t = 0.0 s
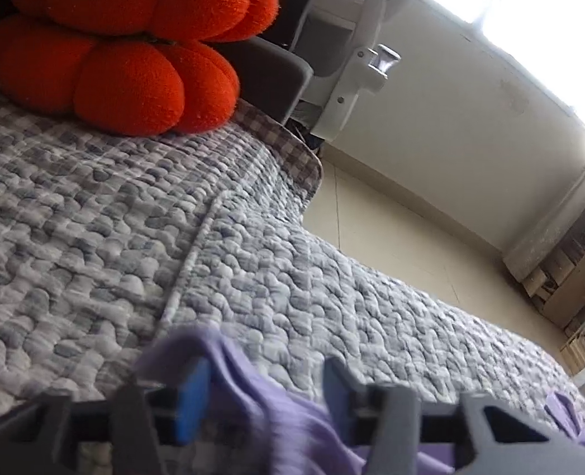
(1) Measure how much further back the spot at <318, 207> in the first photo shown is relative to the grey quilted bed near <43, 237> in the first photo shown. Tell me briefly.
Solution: Just about 1.40 m.
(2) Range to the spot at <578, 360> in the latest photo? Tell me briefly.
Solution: Its depth is about 1.70 m.
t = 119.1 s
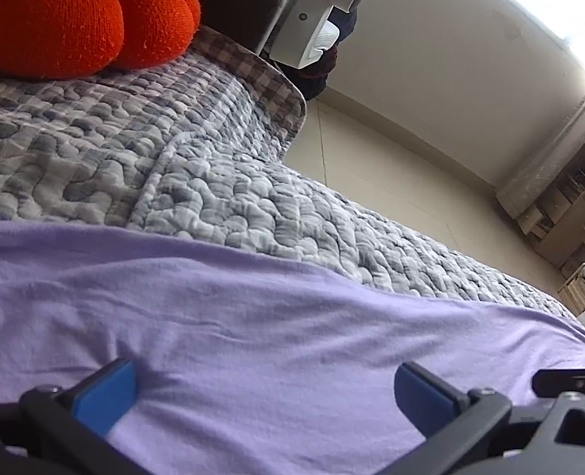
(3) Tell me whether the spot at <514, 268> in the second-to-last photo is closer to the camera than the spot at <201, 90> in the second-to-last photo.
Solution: No
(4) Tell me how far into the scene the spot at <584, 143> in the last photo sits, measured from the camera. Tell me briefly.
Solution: Roughly 1.94 m from the viewpoint.
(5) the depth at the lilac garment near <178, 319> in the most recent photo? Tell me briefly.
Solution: Depth: 0.17 m.
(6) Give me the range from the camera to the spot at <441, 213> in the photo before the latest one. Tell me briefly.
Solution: Close to 2.35 m.
